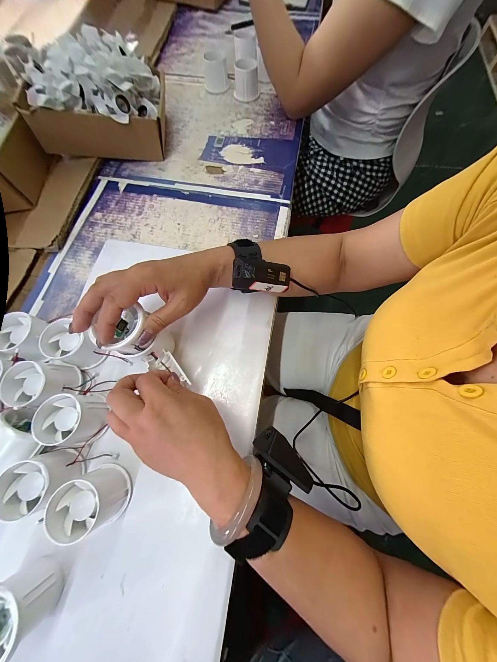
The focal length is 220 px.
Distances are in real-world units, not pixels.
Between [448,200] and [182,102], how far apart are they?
0.612m

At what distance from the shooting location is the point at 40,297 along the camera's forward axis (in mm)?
339

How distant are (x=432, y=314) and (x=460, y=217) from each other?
3.39 inches

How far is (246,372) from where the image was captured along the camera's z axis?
29.6 cm

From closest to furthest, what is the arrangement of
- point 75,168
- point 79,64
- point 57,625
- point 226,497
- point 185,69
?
point 226,497
point 57,625
point 79,64
point 75,168
point 185,69

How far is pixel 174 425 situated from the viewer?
0.190 meters

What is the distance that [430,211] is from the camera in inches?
8.11

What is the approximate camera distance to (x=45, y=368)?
25.4cm

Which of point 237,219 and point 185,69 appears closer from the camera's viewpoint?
point 237,219

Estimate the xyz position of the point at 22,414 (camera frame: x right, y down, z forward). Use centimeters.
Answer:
(-25.8, 9.5, 25.2)

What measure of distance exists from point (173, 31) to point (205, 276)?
891 millimetres

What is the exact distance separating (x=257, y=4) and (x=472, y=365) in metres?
0.654

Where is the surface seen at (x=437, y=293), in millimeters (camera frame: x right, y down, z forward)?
(168, -33, 197)

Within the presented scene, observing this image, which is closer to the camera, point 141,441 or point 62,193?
point 141,441

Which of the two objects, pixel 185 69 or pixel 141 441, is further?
pixel 185 69

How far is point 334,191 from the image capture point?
626 millimetres

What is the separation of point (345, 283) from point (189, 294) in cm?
22.4

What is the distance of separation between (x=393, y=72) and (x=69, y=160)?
635mm

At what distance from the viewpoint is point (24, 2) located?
66.3 cm

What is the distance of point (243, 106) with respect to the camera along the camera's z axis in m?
0.503

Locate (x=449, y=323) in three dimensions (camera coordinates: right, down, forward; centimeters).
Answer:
(16.8, -0.7, 18.5)

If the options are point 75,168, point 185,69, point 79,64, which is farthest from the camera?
point 185,69

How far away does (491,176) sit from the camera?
0.557 feet
